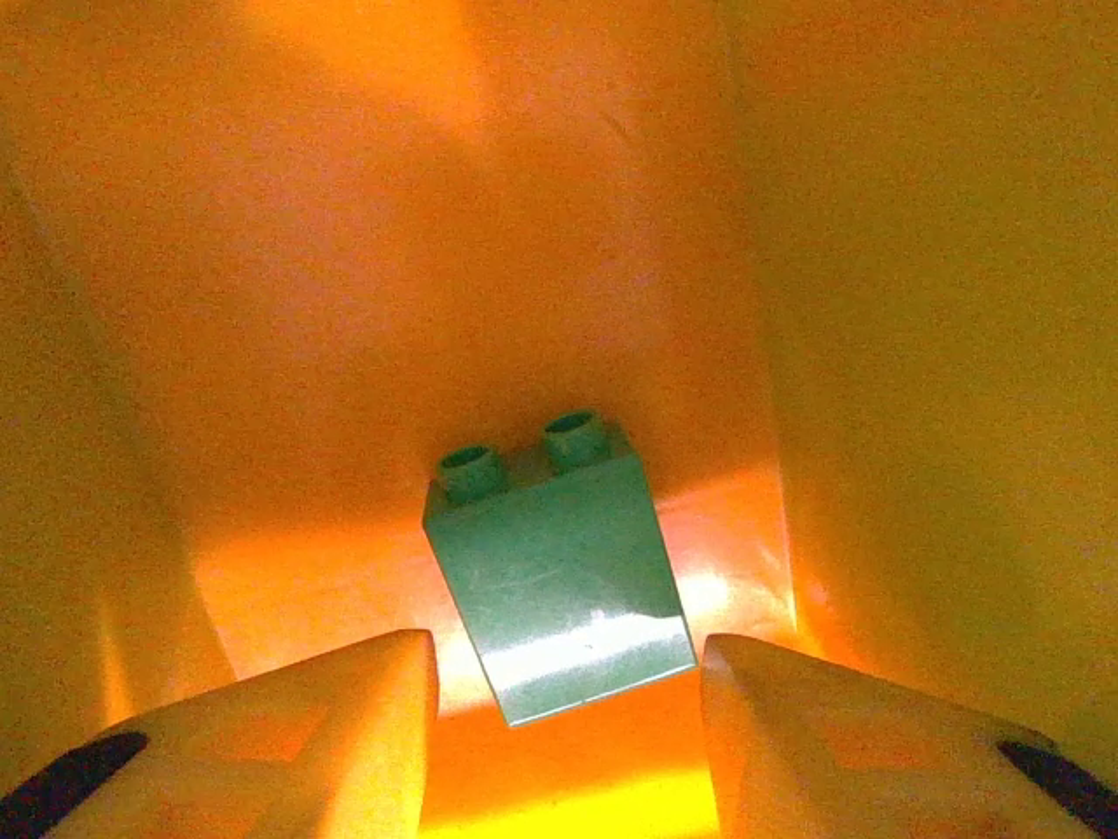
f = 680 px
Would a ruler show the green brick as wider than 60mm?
no
